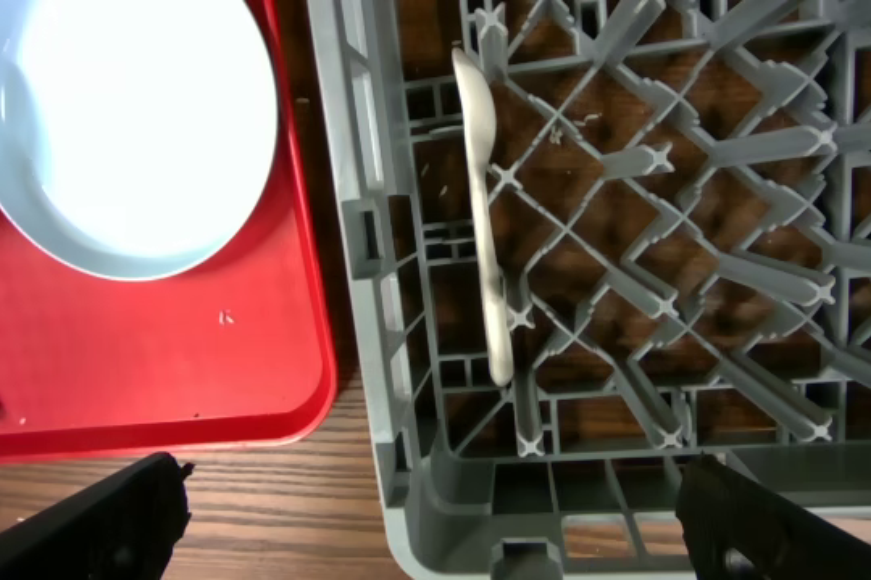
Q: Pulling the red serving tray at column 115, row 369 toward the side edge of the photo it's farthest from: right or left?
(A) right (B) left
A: A
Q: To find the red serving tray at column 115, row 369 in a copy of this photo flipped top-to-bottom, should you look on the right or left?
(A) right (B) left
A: B
